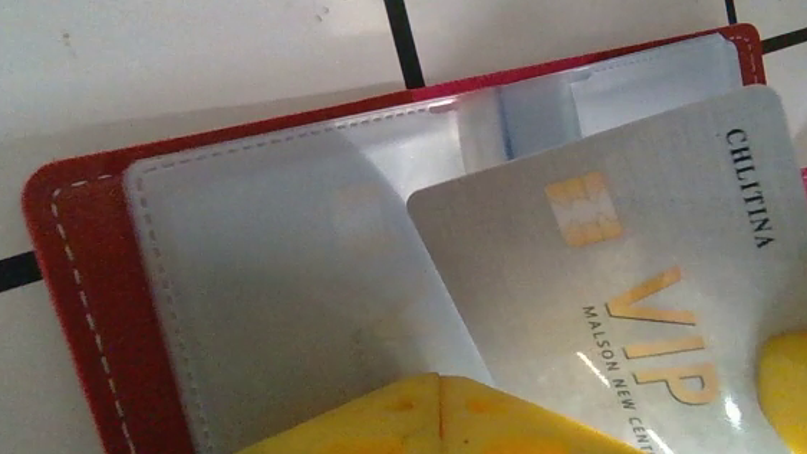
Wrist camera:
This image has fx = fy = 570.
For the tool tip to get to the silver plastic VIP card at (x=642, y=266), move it 1.2 inches right, 1.0 inches up and 0.1 inches forward.
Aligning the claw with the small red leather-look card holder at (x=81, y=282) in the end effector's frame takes 1.8 inches left and 1.2 inches up.
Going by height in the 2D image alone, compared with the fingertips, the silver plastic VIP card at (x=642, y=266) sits higher.
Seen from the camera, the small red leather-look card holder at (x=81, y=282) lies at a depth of 2.8 inches.
